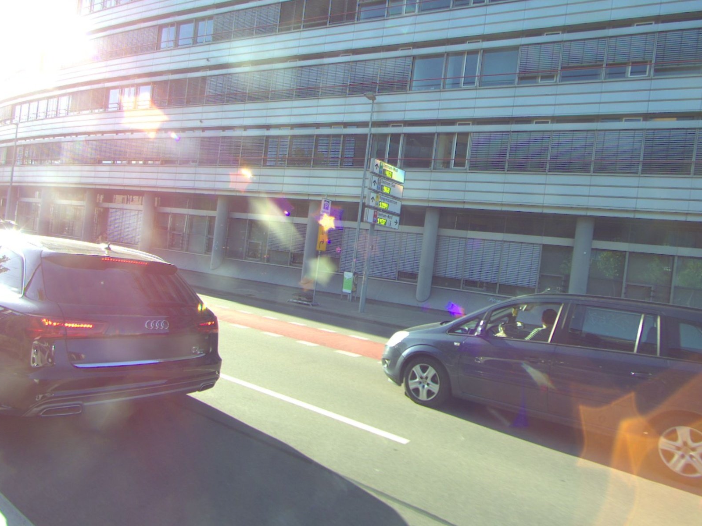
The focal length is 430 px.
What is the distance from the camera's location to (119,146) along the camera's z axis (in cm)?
2760

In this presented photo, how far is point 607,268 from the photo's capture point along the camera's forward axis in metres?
16.1

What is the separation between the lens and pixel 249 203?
2411cm

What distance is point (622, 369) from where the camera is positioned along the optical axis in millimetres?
4197

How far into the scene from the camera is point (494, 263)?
1776cm

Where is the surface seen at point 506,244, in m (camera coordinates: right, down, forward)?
(6.41, -0.75, 17.59)

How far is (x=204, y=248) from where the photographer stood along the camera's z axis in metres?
25.4

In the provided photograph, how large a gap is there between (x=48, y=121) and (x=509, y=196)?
107 ft

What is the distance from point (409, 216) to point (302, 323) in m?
9.44

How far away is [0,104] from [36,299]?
4600 centimetres

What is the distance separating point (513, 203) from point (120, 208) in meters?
24.7

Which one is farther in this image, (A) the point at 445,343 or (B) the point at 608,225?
(B) the point at 608,225

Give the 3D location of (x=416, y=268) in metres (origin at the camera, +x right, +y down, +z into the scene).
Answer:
(2.95, 0.26, 19.27)

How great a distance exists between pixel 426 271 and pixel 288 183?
8009 mm

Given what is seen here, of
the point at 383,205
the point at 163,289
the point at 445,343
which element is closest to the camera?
the point at 163,289

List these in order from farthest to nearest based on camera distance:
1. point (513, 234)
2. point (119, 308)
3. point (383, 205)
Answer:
1. point (513, 234)
2. point (383, 205)
3. point (119, 308)

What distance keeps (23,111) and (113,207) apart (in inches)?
551

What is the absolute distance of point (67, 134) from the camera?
30.8 metres

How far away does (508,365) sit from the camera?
189 inches

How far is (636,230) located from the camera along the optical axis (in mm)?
15591

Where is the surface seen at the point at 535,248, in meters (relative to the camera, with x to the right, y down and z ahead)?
(7.40, -0.56, 17.02)

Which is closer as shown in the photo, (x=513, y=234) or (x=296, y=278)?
(x=513, y=234)
